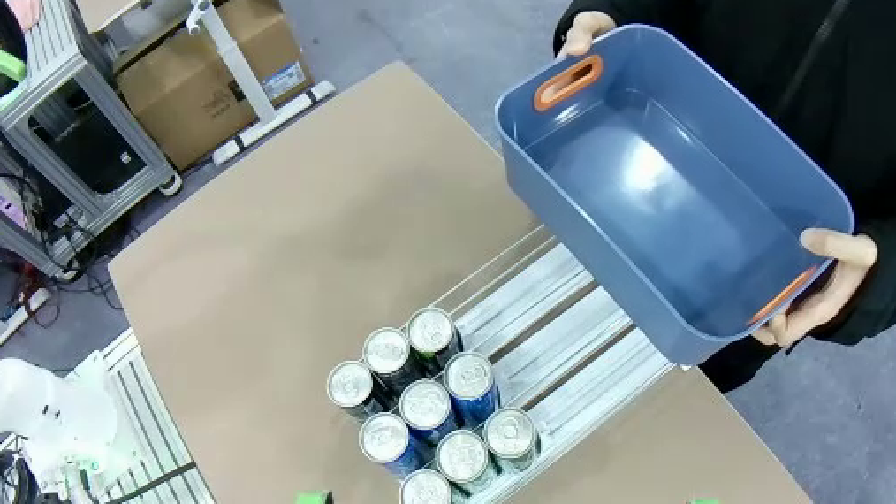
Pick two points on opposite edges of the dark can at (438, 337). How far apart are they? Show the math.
True size ~ 5.1 cm
Edges: (414, 349), (457, 328)
Size in the image = sqrt((457 - 414)**2 + (349 - 328)**2) = 48 px
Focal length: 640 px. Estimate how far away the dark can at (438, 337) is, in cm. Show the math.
Distance = focal length * true size / size in the image = 640 * 5.1 / 48 = 68.0 cm
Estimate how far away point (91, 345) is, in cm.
184.0
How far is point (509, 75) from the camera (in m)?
2.05
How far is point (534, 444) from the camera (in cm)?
62.1
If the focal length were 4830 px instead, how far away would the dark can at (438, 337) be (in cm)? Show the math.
Distance = focal length * true size / size in the image = 4830 * 5.1 / 48 = 513.2 cm
